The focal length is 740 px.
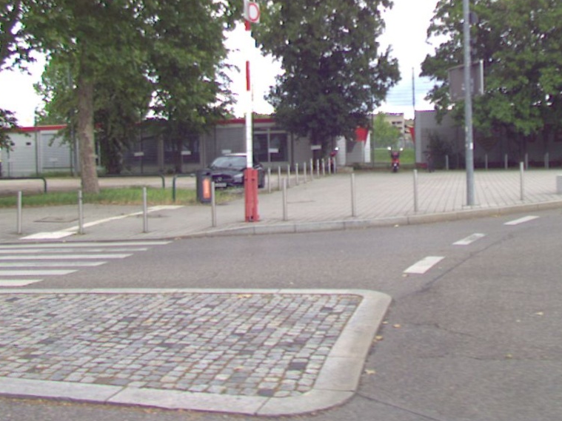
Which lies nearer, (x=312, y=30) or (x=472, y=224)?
(x=472, y=224)

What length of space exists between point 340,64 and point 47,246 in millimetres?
27325

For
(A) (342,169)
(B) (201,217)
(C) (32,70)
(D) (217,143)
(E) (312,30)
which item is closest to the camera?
(B) (201,217)

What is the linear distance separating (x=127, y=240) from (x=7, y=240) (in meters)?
2.82

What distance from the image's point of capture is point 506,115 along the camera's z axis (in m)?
35.6

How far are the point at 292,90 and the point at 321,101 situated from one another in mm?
3662

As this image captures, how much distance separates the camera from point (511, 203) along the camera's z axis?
60.6 feet

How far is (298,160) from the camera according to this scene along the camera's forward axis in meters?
47.3

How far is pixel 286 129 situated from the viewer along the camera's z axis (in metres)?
41.8

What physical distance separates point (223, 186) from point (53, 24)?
8.78 meters

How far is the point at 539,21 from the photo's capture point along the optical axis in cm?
3574

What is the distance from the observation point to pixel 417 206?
19311 mm

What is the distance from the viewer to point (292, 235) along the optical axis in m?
14.7

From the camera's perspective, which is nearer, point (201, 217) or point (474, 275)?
point (474, 275)

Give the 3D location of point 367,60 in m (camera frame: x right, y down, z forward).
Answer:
(4.82, -8.07, 40.07)

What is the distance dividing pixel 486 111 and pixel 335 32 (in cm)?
889

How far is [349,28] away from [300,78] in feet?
12.9

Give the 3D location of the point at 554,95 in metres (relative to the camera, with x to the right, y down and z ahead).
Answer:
(13.34, -5.39, 35.01)

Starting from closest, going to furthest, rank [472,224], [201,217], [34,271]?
[34,271] → [472,224] → [201,217]

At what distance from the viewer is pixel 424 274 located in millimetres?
9299

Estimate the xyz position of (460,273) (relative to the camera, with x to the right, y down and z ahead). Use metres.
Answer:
(2.32, 0.78, 9.57)

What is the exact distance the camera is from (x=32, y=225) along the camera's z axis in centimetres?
1908

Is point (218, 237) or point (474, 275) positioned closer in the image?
point (474, 275)
